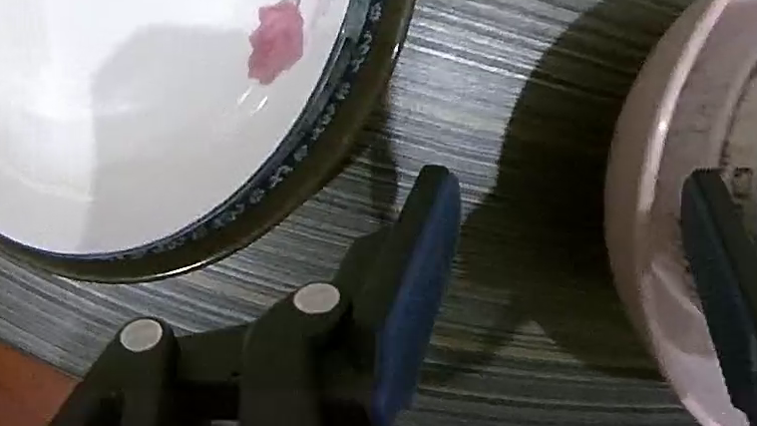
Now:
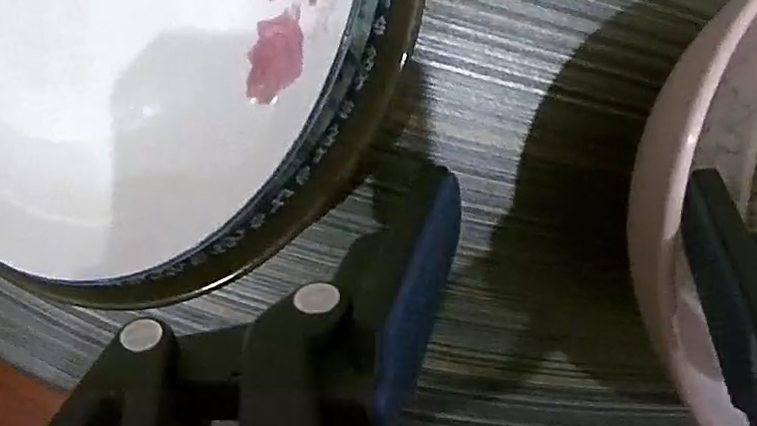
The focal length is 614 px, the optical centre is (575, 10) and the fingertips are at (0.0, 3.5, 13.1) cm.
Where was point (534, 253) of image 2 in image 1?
[513, 231]
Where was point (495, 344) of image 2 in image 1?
[475, 317]
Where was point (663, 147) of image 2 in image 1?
[637, 131]
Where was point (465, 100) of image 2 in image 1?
[452, 84]
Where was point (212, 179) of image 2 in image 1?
[211, 158]
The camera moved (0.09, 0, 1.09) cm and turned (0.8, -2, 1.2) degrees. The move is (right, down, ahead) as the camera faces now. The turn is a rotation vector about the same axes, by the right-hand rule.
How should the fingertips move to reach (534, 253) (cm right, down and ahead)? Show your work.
In image 1: (513, 231)
Lens distortion: too large to triangulate
Depth by eye ≈ 17.1 cm
Right of the camera ≈ -1.2 cm
Down from the camera ≈ 7.2 cm
Offset = (right, down, depth) - fingertips = (-1.2, 7.2, 17.1) - (0.0, 3.5, 13.1) = (-1.2, 3.7, 4.0) cm
Is that point where the fingertips would close? no
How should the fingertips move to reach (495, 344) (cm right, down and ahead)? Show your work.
In image 1: (475, 317)
Lens distortion: too large to triangulate
Depth by eye ≈ 16.3 cm
Right of the camera ≈ -2.4 cm
Down from the camera ≈ 10.0 cm
Offset = (right, down, depth) - fingertips = (-2.4, 10.0, 16.3) - (0.0, 3.5, 13.1) = (-2.4, 6.5, 3.2) cm
Is that point where the fingertips would close? no
